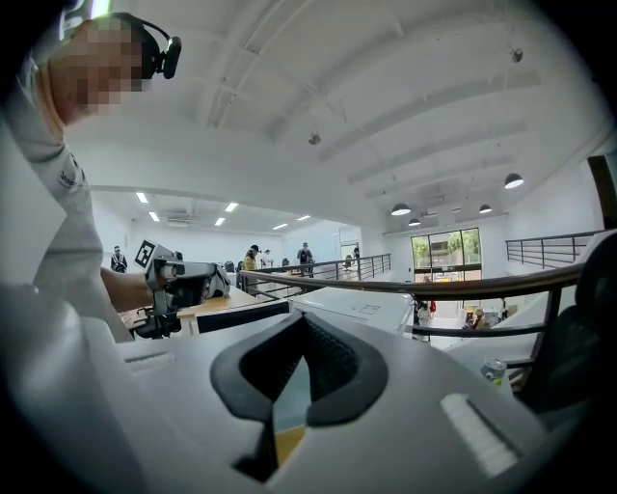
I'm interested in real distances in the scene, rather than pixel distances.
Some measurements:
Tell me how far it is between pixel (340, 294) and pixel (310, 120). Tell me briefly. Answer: I'd say 10.4 feet.
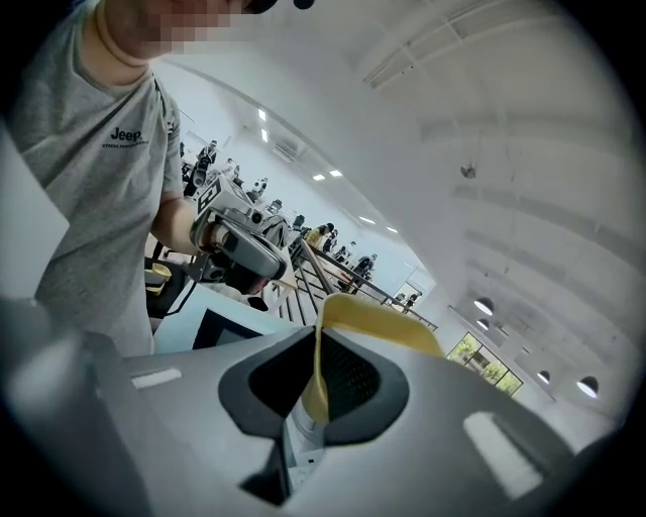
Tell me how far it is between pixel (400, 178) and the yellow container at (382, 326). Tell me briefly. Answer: I'd say 9.7 feet.
